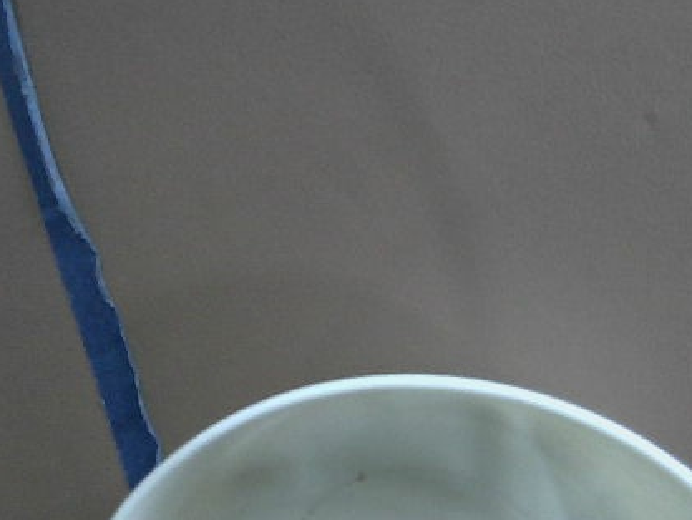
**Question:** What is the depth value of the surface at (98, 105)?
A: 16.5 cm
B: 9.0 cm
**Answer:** A

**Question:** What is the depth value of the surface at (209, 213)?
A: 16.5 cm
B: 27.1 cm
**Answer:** A

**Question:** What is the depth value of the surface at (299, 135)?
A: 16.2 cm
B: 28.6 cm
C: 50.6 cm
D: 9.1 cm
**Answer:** A

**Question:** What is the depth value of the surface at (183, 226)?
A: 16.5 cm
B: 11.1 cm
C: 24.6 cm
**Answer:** A

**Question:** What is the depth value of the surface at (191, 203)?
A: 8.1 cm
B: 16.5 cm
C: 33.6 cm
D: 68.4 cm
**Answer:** B

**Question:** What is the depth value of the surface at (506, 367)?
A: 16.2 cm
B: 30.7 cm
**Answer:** A

